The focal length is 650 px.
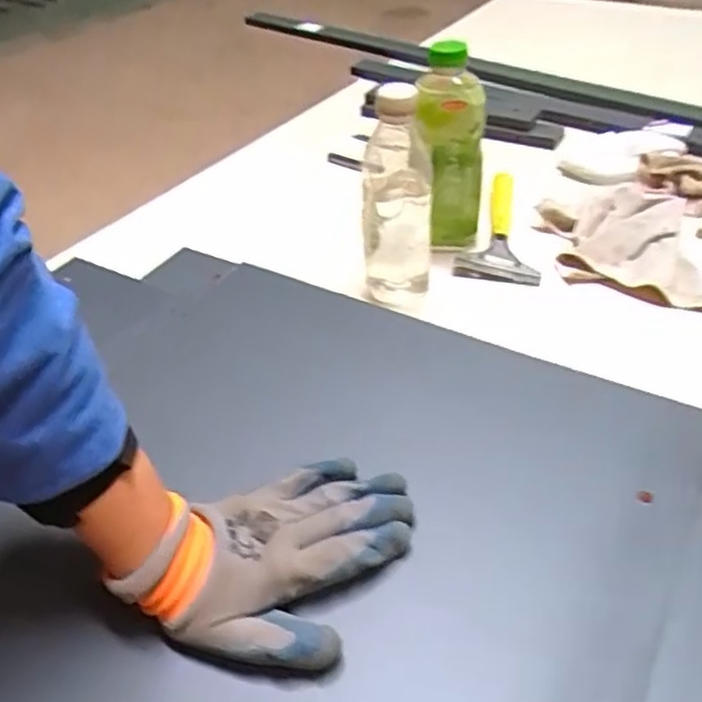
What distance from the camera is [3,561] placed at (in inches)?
16.86

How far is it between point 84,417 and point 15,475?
0.04 meters

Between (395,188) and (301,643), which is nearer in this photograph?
(301,643)

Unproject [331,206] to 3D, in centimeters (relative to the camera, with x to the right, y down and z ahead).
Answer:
(-3.3, -24.9, 112.6)

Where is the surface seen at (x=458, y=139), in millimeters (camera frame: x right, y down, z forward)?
(116, -228, 706)

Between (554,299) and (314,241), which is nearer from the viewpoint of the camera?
(554,299)

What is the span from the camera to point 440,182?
74.1cm

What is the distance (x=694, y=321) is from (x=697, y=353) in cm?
3.4

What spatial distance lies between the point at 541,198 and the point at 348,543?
23.23 inches

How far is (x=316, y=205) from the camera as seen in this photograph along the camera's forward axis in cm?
116.6

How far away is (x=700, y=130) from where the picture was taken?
0.93 meters

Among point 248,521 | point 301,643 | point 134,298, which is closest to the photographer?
point 301,643

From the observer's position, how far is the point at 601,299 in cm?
72.2

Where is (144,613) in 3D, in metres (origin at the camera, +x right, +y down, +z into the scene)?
(-0.121, 0.154, 0.384)

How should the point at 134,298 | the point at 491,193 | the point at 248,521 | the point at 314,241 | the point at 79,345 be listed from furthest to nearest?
the point at 314,241
the point at 491,193
the point at 134,298
the point at 248,521
the point at 79,345

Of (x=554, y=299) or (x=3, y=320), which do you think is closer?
(x=3, y=320)

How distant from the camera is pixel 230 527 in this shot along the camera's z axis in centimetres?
40.2

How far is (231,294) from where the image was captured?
68.3 centimetres

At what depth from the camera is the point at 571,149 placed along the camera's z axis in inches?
37.51

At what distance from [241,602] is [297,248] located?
992 mm

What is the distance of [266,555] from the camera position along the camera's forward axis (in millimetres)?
389

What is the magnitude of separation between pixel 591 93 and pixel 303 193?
1.715 ft

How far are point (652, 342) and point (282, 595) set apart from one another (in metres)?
0.50
